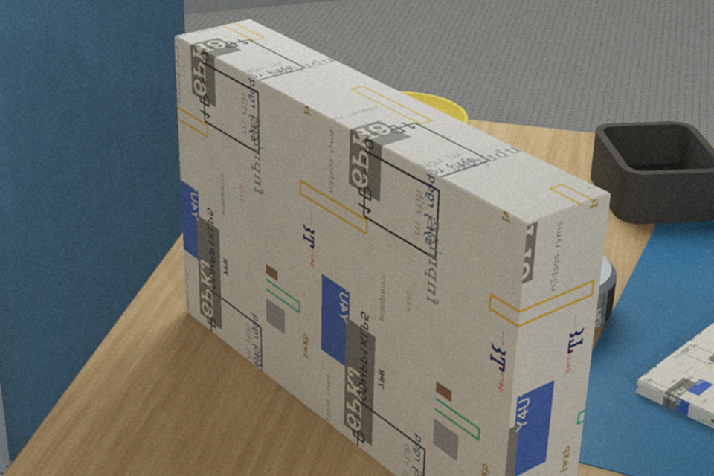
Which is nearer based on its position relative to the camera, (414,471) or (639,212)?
(414,471)

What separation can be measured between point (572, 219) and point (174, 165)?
7.312ft

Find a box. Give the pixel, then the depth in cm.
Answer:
[386, 259], 74.9 cm

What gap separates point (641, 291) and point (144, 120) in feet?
5.810

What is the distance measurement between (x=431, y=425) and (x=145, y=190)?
199.3 centimetres

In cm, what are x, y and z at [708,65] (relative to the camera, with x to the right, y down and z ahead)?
(101.8, -50.1, 402.8)

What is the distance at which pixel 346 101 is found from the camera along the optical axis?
2.546 feet

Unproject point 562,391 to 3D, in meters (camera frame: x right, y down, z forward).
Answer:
(0.107, 0.080, 0.721)

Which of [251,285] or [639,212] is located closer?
[251,285]

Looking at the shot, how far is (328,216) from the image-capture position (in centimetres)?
78.2

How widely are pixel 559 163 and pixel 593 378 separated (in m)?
0.332

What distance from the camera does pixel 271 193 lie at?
82.4cm

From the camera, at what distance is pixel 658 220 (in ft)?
3.574

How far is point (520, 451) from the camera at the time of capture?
2.355 feet

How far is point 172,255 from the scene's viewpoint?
1.030 m

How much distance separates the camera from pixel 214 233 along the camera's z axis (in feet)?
2.934

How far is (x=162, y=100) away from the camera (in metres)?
2.722

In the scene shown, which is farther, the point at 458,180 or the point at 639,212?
the point at 639,212
